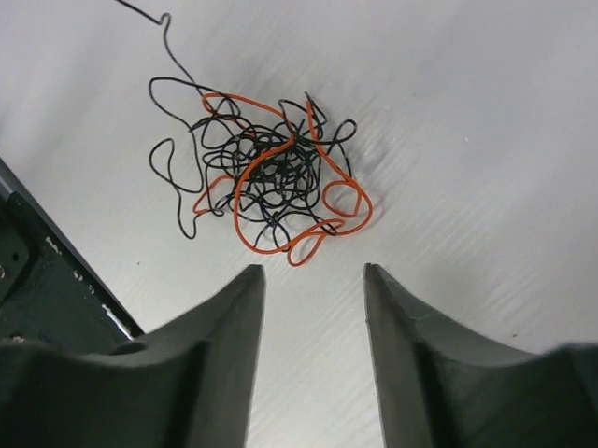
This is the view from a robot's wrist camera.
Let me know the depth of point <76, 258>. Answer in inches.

12.0in

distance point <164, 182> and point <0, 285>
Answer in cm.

16.6cm

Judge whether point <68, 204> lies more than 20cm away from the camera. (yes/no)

yes

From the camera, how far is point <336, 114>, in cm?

21.9cm

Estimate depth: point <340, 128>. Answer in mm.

219mm

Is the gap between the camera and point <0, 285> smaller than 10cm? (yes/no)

no

